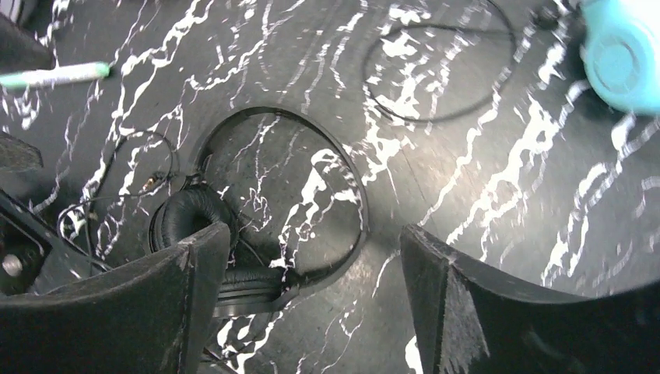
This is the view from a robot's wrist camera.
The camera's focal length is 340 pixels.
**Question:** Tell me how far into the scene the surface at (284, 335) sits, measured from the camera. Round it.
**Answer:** Roughly 12 inches.

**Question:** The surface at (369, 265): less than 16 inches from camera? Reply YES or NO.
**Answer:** YES.

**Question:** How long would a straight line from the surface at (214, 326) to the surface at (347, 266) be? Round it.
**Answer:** Roughly 5 inches.

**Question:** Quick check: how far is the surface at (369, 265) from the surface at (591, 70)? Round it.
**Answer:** Roughly 8 inches.

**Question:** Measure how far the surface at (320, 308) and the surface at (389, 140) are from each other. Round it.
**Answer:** Roughly 6 inches.

